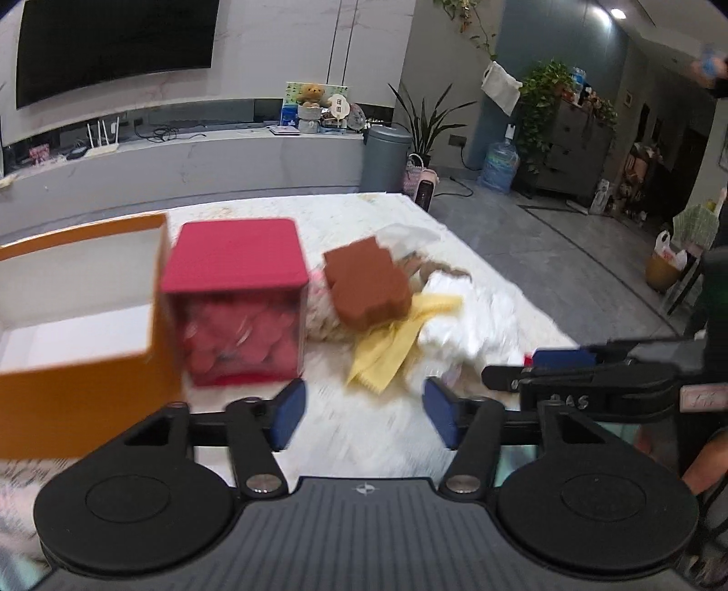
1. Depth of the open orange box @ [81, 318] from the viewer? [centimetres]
31.4
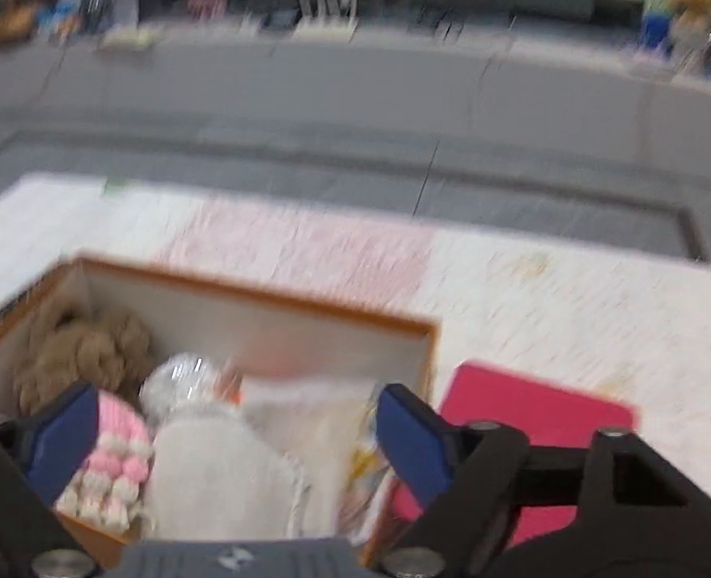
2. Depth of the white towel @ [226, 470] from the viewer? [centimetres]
32.8
